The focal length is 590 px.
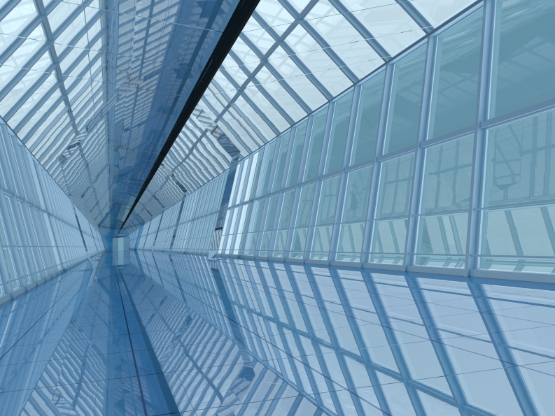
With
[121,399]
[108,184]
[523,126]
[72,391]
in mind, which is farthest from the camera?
[523,126]

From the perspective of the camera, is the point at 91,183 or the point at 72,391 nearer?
the point at 72,391

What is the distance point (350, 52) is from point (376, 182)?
3.22 meters

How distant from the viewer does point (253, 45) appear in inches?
355

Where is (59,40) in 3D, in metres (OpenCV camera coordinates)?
(-3.53, -2.63, 9.12)

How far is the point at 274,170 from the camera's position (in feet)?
76.3

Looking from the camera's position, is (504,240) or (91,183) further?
(504,240)

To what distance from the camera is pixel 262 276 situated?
1274cm

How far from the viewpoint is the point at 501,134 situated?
42.3 metres

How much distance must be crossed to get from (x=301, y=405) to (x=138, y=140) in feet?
49.6

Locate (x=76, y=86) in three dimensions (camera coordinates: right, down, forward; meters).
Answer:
(-4.18, -2.45, 11.96)

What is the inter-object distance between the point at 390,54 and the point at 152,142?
7841 mm

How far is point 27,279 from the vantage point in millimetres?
22542

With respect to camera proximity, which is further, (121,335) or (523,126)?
(523,126)

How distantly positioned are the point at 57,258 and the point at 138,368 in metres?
20.1

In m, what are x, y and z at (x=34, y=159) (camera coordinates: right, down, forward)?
(-10.07, -1.92, 24.54)

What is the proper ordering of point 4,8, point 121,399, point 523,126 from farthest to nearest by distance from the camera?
point 523,126 → point 4,8 → point 121,399

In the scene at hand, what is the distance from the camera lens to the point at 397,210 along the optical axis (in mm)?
35051

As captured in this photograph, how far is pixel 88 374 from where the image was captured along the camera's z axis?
13.9 feet

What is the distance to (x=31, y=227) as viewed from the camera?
17221 millimetres

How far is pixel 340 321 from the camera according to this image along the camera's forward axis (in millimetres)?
5782

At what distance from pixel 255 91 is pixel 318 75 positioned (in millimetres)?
1473

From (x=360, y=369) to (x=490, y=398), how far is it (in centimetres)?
91
